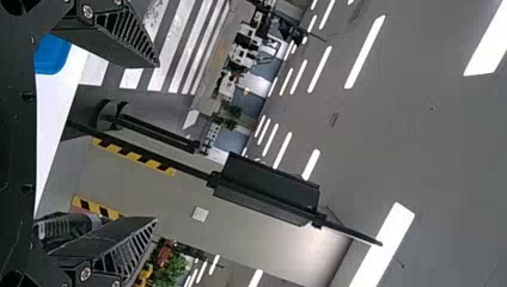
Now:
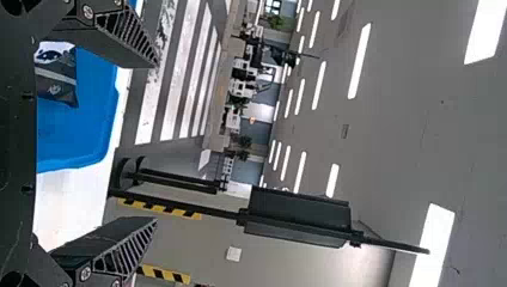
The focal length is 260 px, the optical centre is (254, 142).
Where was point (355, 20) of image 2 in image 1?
[371, 9]
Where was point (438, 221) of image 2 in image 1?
[398, 219]
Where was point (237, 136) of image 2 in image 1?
[228, 104]
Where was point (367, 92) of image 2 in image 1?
[365, 85]
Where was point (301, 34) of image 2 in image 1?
[315, 12]
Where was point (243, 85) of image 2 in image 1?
[244, 53]
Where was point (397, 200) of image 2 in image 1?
[366, 194]
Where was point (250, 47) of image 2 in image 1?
[259, 14]
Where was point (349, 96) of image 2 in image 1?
[346, 86]
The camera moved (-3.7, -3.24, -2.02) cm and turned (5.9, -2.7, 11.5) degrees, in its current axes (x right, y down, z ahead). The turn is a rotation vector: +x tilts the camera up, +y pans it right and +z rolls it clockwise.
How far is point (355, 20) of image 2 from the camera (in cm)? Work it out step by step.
Same point in image 1: (371, 9)
Lens distortion: small
Corrected for the turn = (371, 9) rotated by (-5.9, 2.7, -11.5) degrees = (354, 18)
Disparity in y = 18 − 20 = -2 px, too small to triangulate
Depth by eye ≈ 474.9 cm
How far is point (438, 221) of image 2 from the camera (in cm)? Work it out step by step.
Same point in image 1: (398, 219)
Lens distortion: small
Corrected for the turn = (398, 219) rotated by (-5.9, 2.7, -11.5) degrees = (435, 218)
Disparity in x = 435 − 438 = -3 px, too small to triangulate
Depth by eye ≈ 205.2 cm
